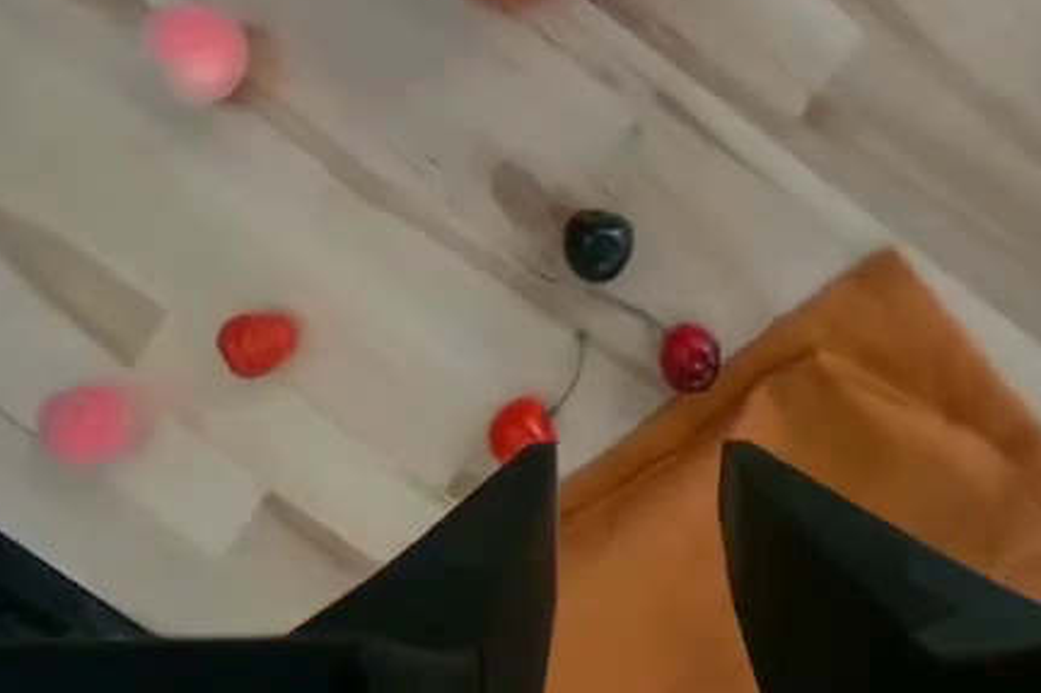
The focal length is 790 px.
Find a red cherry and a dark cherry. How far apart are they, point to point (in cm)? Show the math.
Red cherry: pixel (691, 351), depth ≈ 26.6 cm
Dark cherry: pixel (600, 233), depth ≈ 25.5 cm
Difference across the image ≈ 5.0 cm
Depth difference = 26.6 − 25.5 = 1.1 cm
Total distance = √(difference across the image² + depth difference²) = √(5.0² + 1.1²) = 5.1 cm
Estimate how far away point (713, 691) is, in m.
0.309
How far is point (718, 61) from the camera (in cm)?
25.5
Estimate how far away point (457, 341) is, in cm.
28.7
